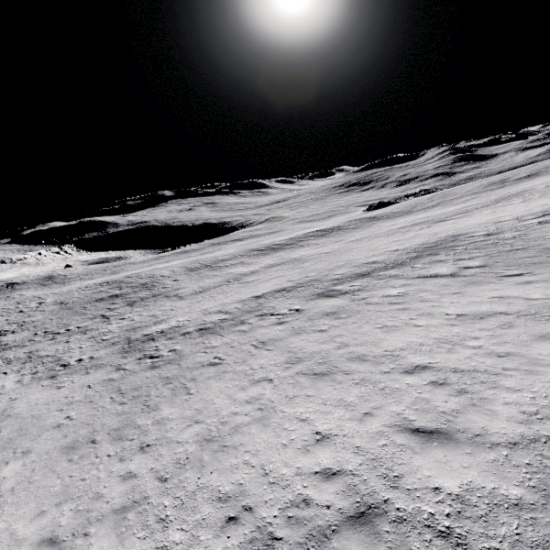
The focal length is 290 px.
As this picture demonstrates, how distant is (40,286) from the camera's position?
255 ft

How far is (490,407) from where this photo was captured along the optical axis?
7.10m

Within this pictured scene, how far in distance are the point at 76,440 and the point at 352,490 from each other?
34.6 feet

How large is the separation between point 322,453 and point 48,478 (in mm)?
8924

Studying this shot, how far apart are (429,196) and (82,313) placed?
2652 inches

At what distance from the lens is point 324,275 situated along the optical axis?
24.4 metres

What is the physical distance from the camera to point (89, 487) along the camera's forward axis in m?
8.46

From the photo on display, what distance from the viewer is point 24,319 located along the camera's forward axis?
36.7 meters

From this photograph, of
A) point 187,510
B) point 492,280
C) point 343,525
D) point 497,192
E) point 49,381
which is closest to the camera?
point 343,525

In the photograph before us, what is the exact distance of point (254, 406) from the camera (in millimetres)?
9804

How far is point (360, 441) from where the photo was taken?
7197 millimetres

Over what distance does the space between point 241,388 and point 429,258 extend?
16.3 metres

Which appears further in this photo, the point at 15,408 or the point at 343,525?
the point at 15,408

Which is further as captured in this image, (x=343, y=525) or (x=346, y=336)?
(x=346, y=336)

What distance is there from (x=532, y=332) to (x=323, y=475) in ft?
27.4

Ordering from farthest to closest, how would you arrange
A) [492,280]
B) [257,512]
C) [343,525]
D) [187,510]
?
[492,280] → [187,510] → [257,512] → [343,525]

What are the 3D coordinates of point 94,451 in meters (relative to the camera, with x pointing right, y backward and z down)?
(-6.14, -10.07, 6.04)

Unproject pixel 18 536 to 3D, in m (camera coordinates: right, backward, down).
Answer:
(-6.47, -7.48, 6.63)

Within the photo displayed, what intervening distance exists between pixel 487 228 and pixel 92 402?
3006 cm

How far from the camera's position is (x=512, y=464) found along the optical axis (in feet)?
18.6

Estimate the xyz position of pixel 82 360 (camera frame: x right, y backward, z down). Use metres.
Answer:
(-13.68, -20.99, 6.11)

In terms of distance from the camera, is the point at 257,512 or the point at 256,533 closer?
the point at 256,533

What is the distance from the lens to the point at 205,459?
320 inches
